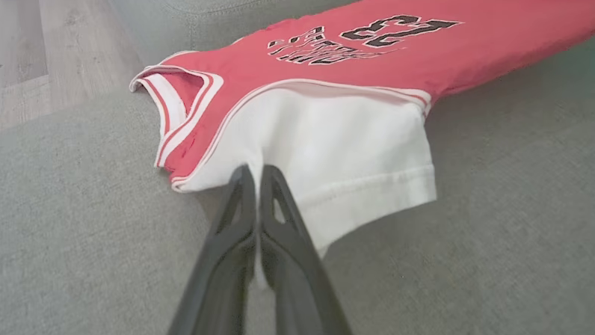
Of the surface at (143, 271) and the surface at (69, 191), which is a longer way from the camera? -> the surface at (69, 191)
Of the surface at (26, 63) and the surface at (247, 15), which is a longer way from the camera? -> the surface at (26, 63)
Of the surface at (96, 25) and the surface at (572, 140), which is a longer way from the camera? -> the surface at (96, 25)
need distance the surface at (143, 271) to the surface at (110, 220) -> 47 mm
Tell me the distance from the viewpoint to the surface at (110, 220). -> 225 mm
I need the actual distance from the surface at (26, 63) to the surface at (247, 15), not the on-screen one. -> 903 mm
